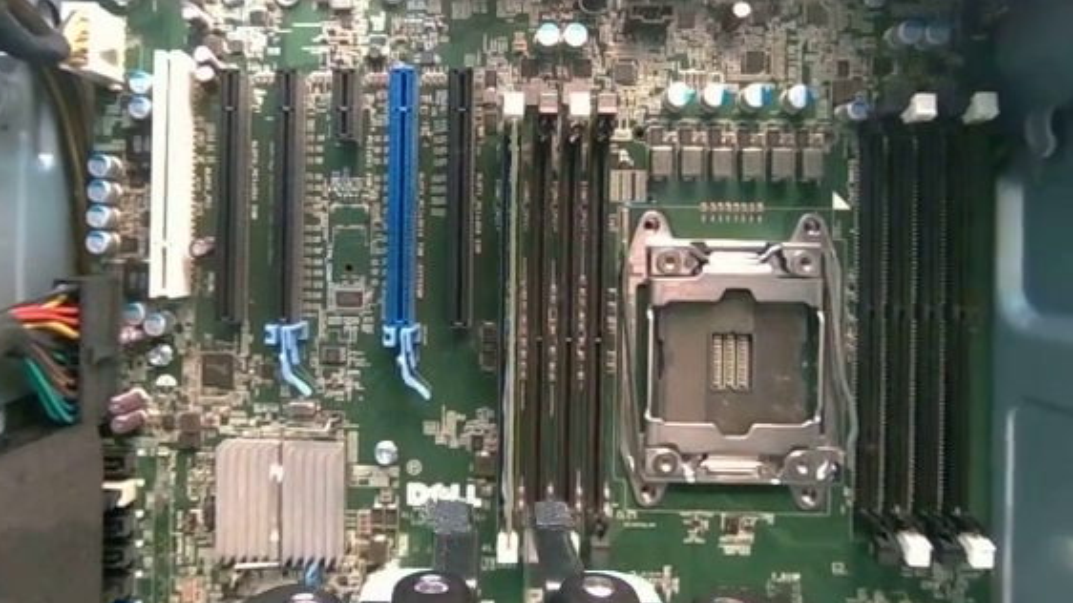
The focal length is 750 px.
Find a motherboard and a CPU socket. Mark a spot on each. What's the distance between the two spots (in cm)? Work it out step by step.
Motherboard: at (548, 222), depth ≈ 26.6 cm
CPU socket: at (730, 361), depth ≈ 26.4 cm
Offset across the image ≈ 8.0 cm
Depth offset = 26.6 - 26.4 = 0.2 cm
Straight-line distance = √(offset across the image² + depth offset²) = √(8.0² + 0.2²) = 8.0 cm
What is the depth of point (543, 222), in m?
0.27
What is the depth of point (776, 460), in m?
0.26
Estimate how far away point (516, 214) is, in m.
0.26
